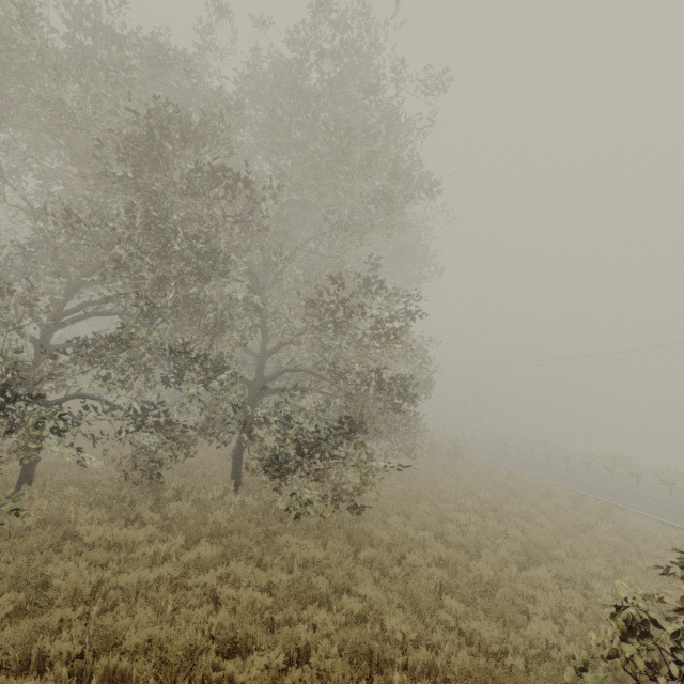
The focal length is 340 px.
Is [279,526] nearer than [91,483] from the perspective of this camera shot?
Yes

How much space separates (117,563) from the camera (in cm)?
713

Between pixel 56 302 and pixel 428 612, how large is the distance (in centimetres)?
1281

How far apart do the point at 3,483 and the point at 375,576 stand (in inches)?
429

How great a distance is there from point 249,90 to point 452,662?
15.8 metres

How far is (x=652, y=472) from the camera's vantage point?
2720 centimetres

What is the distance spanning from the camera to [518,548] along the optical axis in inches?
394

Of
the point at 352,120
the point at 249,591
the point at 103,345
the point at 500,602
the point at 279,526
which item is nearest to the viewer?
the point at 249,591

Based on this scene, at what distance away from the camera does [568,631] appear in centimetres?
650

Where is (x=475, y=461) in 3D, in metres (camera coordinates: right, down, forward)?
(9.64, 8.63, 24.77)

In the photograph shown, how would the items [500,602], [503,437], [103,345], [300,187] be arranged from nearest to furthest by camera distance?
1. [500,602]
2. [103,345]
3. [300,187]
4. [503,437]

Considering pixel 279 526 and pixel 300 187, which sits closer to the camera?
pixel 279 526

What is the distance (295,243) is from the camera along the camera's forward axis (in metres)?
16.5

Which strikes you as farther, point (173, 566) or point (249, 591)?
point (173, 566)

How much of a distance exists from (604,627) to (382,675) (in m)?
3.30

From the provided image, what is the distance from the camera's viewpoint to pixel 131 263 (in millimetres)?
8430

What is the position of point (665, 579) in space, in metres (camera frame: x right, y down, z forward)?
(8.85, 6.51, 9.37)

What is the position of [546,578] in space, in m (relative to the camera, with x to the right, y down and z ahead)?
(4.95, 5.72, 8.27)

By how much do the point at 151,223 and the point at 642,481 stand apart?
110 feet

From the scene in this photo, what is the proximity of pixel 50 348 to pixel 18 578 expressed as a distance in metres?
6.54

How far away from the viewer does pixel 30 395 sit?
597cm

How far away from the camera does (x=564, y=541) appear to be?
10.8 metres

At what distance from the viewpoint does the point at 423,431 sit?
59.0 ft
